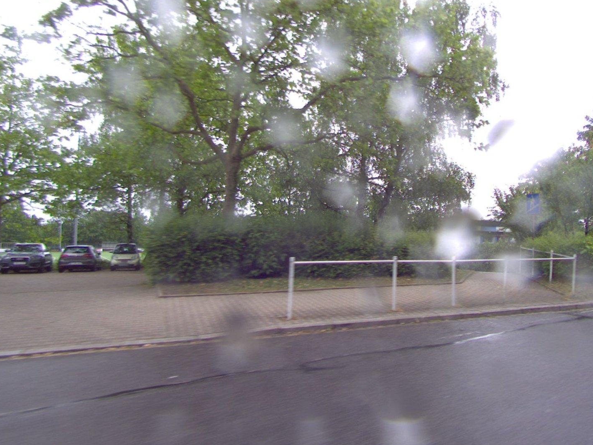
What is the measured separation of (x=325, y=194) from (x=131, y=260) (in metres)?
12.0

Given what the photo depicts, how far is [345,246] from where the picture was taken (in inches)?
465

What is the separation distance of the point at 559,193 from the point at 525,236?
229cm

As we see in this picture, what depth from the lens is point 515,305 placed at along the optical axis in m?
8.11

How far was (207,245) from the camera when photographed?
10797mm

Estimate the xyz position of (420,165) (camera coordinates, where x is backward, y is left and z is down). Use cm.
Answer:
(-1571, -482, -213)

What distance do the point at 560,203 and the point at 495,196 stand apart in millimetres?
5866

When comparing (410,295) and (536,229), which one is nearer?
(410,295)

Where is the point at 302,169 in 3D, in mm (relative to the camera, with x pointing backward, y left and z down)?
(-18888, -276, -2340)

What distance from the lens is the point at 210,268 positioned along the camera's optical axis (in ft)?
35.5

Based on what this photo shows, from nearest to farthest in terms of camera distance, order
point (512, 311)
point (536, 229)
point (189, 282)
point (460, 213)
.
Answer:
point (512, 311)
point (189, 282)
point (536, 229)
point (460, 213)

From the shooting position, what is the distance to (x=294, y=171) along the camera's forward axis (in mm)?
17425

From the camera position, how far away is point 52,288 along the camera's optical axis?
436 inches

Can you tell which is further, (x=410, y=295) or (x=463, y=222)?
(x=463, y=222)

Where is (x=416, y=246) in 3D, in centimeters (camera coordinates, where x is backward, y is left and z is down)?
(-1238, -369, 70)

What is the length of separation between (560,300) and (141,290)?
31.4 feet

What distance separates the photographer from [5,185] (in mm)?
21929

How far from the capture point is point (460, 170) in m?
18.1

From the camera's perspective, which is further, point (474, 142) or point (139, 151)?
point (139, 151)

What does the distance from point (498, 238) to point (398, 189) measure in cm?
2476

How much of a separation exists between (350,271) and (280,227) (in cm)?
235

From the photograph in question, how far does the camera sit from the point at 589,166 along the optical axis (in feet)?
39.1

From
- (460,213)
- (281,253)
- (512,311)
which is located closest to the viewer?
(512,311)
